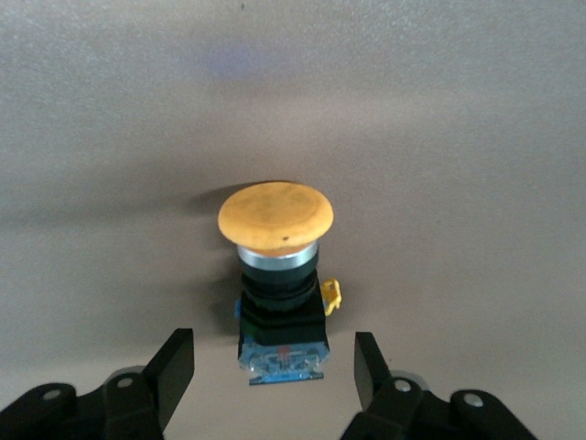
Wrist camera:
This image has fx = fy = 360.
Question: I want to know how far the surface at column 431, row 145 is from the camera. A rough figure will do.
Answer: 13cm

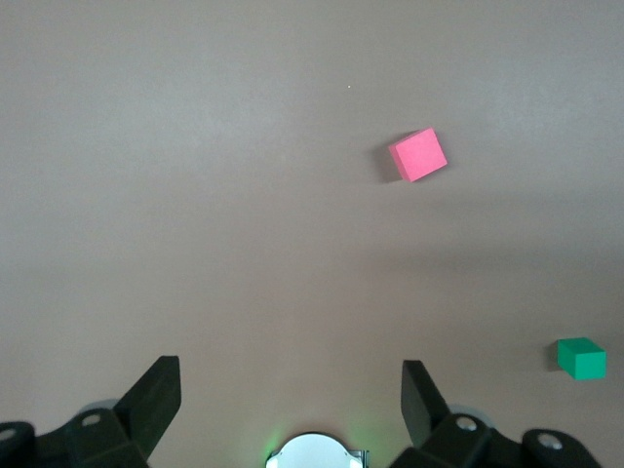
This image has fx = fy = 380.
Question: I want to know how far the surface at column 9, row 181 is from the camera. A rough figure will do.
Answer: 64cm

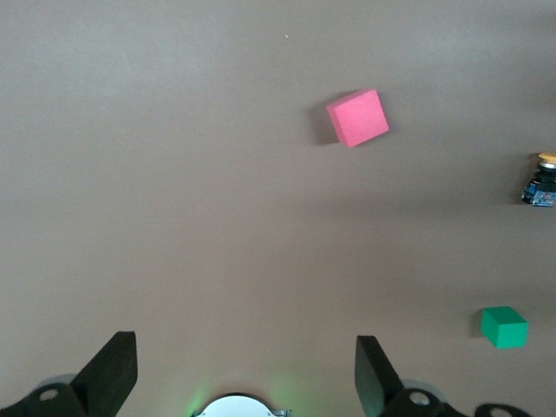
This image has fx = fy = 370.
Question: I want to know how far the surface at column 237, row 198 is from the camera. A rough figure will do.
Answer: 59cm

